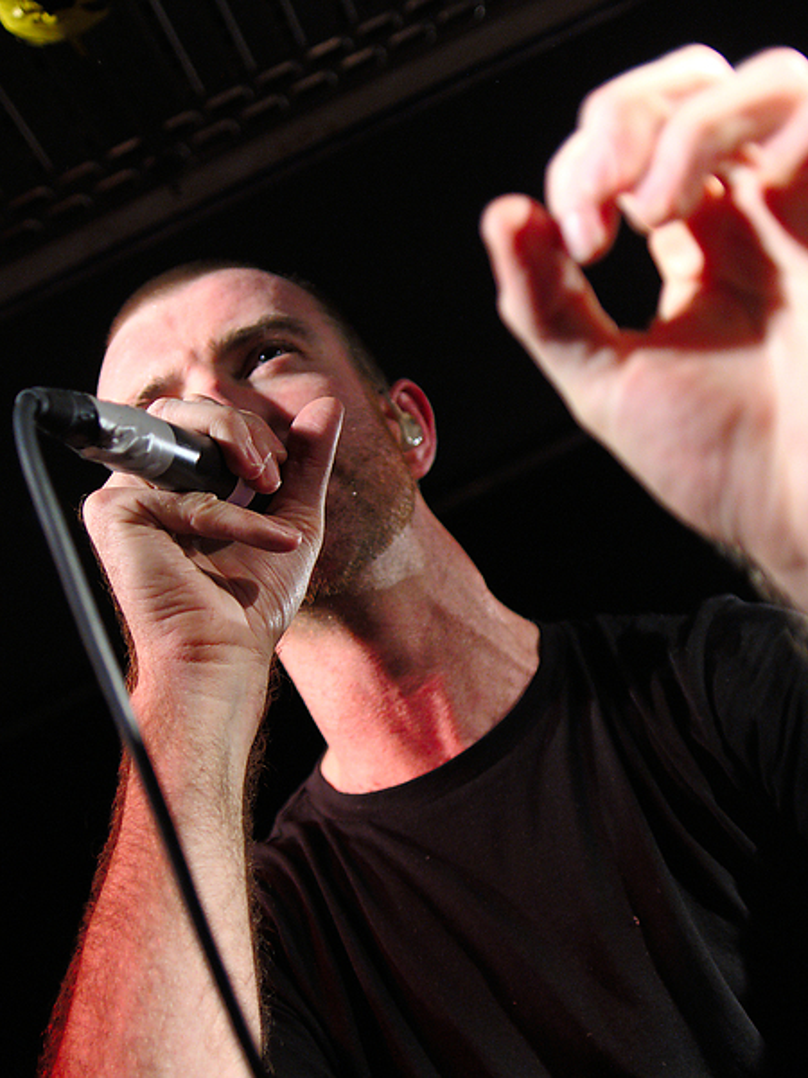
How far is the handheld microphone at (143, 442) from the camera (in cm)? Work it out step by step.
Edges: (17, 400), (268, 496)
Real span parallel to the image plane ≈ 12.1 cm
Apparent span = √((268 − 17)² + (496 − 400)²) = 269 px
Focal length ≈ 1350 px
Depth = focal length × real span ÷ apparent span = 1350 × 12.1 ÷ 269 = 60.7 cm
